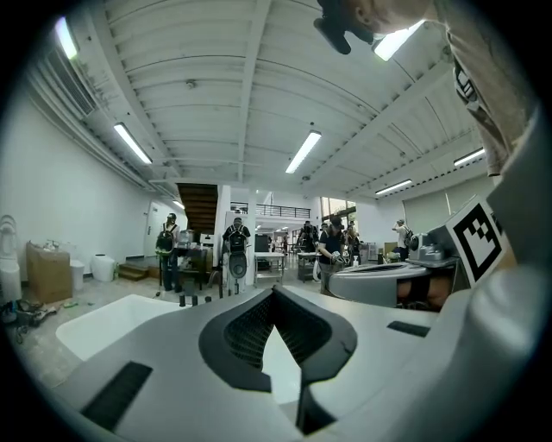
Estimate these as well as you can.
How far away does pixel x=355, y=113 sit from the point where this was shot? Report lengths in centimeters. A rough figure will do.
143 cm.
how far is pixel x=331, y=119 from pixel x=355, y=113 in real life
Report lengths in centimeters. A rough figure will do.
38 cm.
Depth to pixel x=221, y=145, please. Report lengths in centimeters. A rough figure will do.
224 cm.
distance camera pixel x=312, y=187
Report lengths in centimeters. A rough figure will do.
406 cm.
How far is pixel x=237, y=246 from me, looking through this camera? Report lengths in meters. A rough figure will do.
2.24 m.
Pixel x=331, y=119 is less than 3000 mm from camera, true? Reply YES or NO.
YES.
